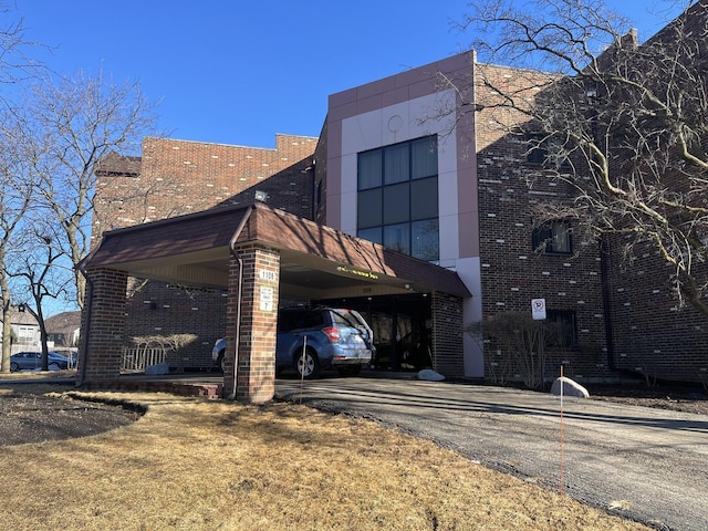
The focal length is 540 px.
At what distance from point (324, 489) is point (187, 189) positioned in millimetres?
22179

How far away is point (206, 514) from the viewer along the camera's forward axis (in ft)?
12.0

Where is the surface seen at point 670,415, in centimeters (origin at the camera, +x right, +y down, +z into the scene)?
(518, 245, 884)

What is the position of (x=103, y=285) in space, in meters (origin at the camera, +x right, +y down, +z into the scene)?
(-5.04, 0.41, 10.88)

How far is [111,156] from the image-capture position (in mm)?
24312

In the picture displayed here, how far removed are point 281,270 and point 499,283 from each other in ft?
25.8

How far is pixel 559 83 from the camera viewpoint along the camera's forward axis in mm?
13414

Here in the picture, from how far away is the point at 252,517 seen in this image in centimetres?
366

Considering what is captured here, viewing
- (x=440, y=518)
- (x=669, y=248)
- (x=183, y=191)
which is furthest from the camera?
(x=183, y=191)

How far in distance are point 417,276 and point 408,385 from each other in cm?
331

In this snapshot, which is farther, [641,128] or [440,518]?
[641,128]

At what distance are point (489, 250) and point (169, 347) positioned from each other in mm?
12792

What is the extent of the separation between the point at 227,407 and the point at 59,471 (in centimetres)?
348

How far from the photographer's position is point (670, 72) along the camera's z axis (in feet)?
36.4

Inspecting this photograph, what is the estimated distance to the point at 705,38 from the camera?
41.4ft

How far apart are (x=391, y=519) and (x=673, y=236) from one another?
9.29m

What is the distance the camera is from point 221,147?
83.6ft

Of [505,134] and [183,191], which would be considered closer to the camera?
[505,134]

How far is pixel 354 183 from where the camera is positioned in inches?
799

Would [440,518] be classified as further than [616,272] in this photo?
No

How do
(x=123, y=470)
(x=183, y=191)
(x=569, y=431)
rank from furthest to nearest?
1. (x=183, y=191)
2. (x=569, y=431)
3. (x=123, y=470)

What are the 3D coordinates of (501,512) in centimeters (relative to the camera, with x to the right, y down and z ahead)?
(107, 179, 391)

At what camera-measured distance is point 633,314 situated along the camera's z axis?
1672 cm
